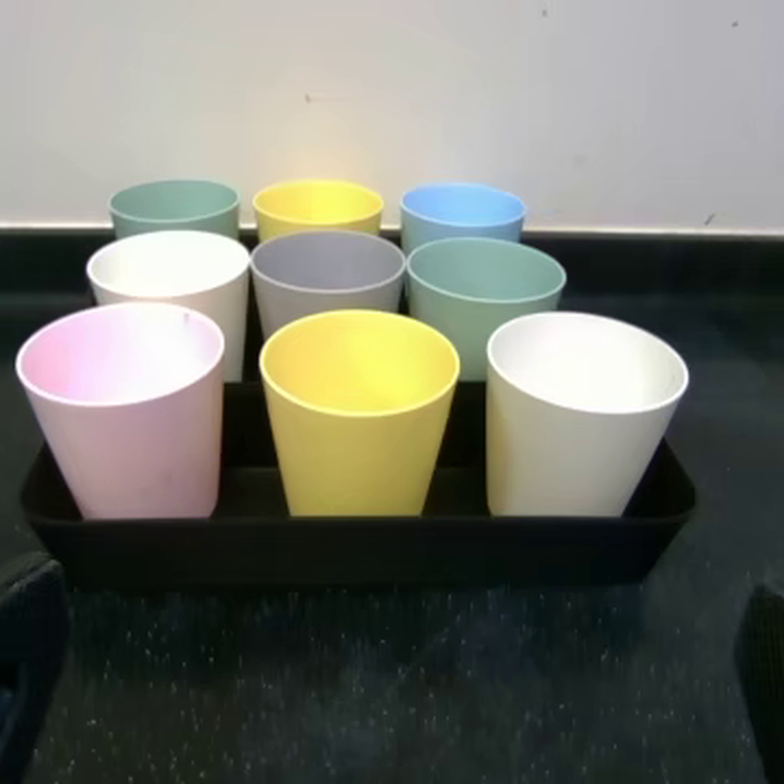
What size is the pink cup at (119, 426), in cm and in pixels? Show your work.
Real size ≈ 8.6 cm
Endpoints: (119, 305), (119, 517)
Size in pixels = 517 - 305 = 212 px
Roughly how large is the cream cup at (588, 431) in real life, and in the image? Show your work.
Real size ≈ 8.7 cm
Endpoints: (588, 314), (588, 515)
Size in pixels = 515 - 314 = 201 px
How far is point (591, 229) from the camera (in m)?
0.552
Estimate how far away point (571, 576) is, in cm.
30.2
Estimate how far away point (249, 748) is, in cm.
23.8
